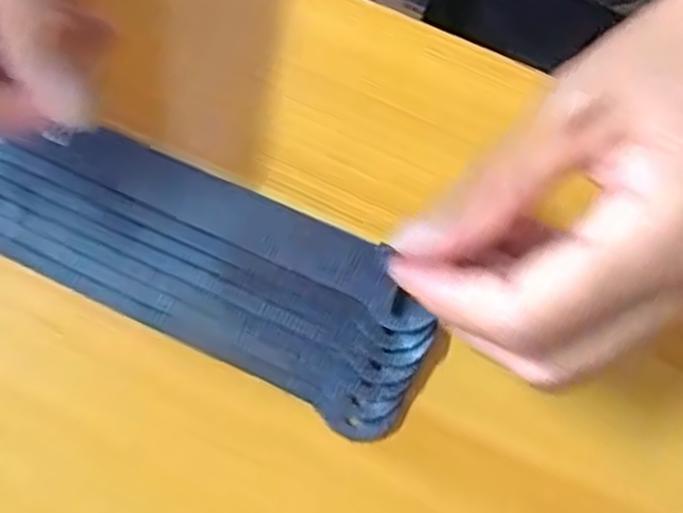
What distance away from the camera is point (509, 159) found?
8.46 inches

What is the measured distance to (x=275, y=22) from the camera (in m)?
0.28

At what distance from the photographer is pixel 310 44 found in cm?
28.5

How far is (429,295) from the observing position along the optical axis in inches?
8.58

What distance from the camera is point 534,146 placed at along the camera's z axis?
0.21 metres

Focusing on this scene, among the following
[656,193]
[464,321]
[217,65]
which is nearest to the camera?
[656,193]

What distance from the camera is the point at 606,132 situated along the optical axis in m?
0.20

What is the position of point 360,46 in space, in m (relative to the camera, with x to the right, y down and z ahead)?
(0.007, -0.076, 0.289)

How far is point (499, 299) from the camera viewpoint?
0.20m

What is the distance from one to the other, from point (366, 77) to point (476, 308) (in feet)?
0.38

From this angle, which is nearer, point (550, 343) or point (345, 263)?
point (550, 343)

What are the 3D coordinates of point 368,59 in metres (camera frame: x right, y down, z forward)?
(0.010, -0.071, 0.289)

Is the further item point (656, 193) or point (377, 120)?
point (377, 120)

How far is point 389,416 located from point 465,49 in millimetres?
131

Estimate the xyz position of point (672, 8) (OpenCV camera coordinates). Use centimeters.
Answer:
(8.4, -6.3, 20.3)

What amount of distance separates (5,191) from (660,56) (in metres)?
0.21

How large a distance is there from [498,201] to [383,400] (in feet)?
0.29

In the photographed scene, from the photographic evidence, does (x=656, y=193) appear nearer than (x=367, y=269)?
Yes

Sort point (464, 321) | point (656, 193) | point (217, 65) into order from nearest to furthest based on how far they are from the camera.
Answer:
point (656, 193), point (464, 321), point (217, 65)

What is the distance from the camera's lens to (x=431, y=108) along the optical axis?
0.952 feet

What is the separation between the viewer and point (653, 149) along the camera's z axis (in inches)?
7.55
